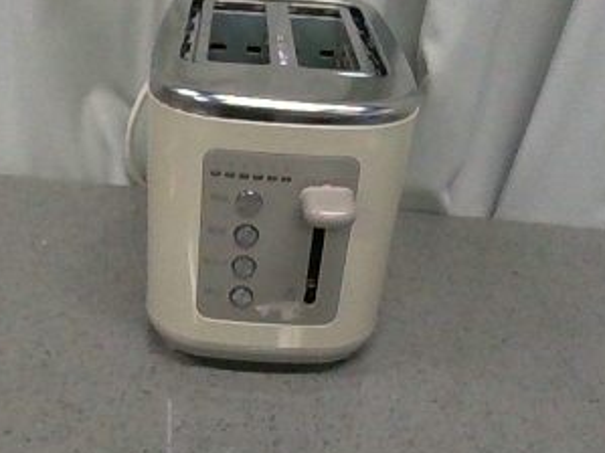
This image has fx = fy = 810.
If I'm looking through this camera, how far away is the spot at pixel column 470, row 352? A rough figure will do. 560 millimeters
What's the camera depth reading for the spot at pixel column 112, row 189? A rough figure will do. 732 millimeters
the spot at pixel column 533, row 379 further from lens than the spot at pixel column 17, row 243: nope
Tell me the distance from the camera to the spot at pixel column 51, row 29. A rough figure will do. 668 millimeters
